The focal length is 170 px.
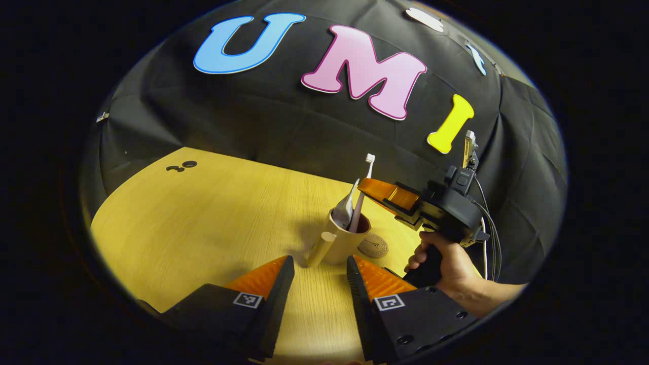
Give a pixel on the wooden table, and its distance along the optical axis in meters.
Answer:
(203, 218), 0.250 meters

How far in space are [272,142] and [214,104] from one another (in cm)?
25.9

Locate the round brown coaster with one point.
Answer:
[372,246]

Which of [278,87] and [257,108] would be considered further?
[257,108]

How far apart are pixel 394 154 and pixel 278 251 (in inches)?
20.72

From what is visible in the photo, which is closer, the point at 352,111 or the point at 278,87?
the point at 278,87

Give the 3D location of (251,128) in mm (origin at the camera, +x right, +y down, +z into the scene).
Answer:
(-229, -208, 451)

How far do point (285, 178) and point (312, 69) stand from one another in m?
0.389

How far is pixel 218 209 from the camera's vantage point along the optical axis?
0.289 m

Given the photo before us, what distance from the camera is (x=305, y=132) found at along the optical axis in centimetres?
47.9

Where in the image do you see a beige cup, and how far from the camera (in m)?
(341, 245), 0.239 m

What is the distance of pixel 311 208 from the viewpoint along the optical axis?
408mm

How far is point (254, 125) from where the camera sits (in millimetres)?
445

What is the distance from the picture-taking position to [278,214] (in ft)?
1.136

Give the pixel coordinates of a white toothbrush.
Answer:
(361, 201)

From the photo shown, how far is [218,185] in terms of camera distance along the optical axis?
1.164ft

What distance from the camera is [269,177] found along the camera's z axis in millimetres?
477

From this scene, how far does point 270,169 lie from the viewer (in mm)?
525

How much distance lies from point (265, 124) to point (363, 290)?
51.2 cm

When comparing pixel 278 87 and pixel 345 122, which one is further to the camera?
pixel 345 122

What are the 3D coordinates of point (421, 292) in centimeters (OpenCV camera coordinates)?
(5.8, 7.3, 6.3)
